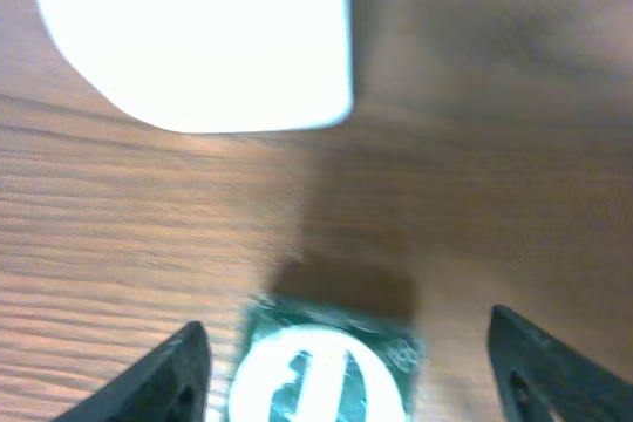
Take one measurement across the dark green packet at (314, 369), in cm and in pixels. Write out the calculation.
Physical span ≈ 6.3 cm
Endpoints: (241, 356), (414, 387)
Span in the image = √((414 − 241)² + (387 − 356)²) = 176 px
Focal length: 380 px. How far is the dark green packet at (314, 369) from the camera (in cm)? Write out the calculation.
Distance from the camera = focal length × physical span / span in the image = 380 × 6.3 / 176 = 13.6 cm
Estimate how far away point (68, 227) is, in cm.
16.7
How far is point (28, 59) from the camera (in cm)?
18.2
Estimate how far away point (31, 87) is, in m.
0.179
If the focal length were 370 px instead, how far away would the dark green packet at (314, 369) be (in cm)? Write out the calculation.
Distance from the camera = focal length × physical span / span in the image = 370 × 6.3 / 176 = 13.2 cm
